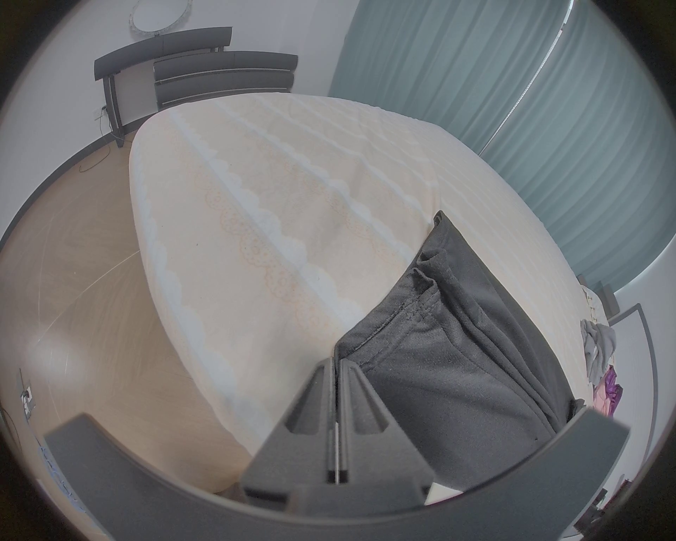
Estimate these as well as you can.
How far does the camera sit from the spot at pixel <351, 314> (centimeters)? The spot at pixel <351, 314> sits about 10.5 cm away.
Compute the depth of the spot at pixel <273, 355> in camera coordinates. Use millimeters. Approximately 84 mm.
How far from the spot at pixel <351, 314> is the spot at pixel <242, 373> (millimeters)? That's roughly 67 mm.
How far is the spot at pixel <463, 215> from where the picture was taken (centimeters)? Roughly 22.8 cm from the viewpoint.
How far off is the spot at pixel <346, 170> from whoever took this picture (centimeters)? I'd say 17.9 cm.
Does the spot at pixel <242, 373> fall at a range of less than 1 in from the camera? no
